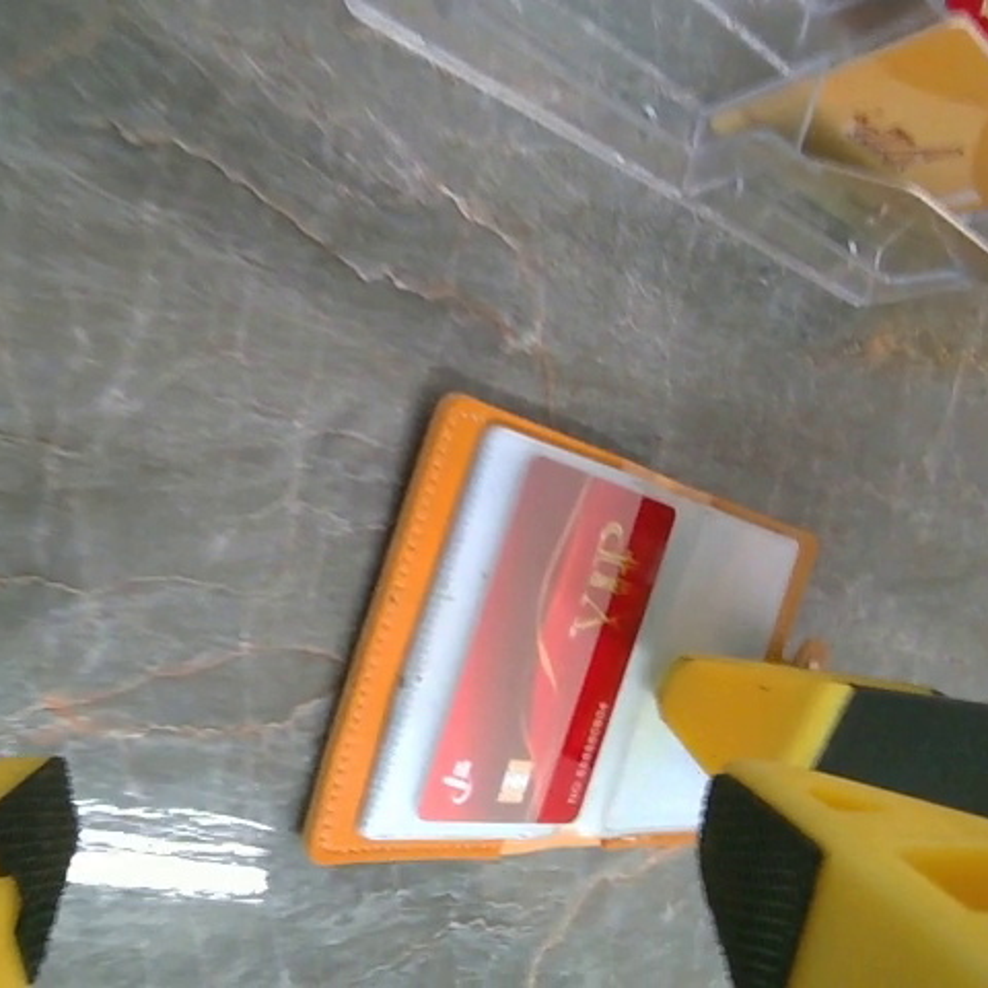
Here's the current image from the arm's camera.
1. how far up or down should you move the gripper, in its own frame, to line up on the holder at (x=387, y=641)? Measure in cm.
3.0 centimeters down.
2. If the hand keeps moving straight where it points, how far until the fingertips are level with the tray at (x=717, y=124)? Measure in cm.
15.6 centimeters.
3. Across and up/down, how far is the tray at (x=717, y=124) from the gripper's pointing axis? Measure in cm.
8.3 centimeters right, 6.8 centimeters up.
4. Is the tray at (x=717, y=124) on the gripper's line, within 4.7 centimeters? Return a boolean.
False
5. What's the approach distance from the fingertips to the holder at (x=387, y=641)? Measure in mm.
71 millimeters.
